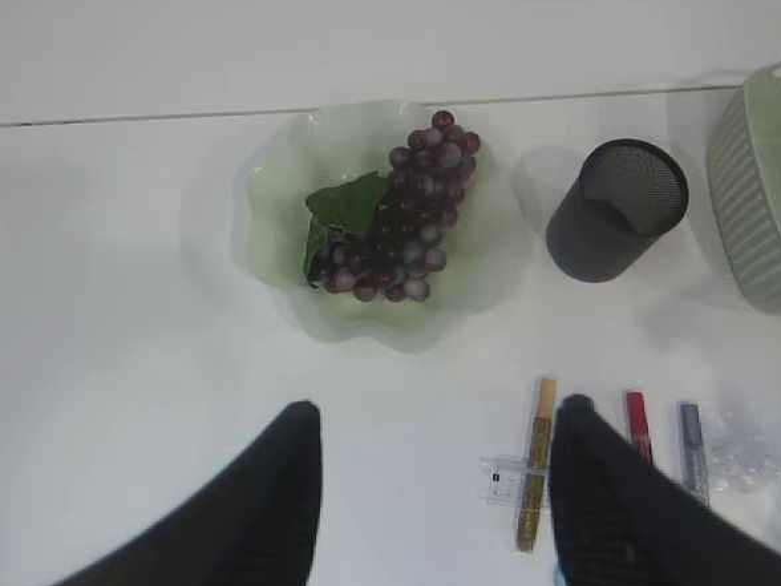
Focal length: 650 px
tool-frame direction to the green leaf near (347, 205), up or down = Down.
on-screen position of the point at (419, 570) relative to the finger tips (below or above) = Below.
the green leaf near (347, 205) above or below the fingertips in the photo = Above.
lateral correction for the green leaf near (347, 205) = Left.
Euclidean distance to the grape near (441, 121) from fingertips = 0.420 m.
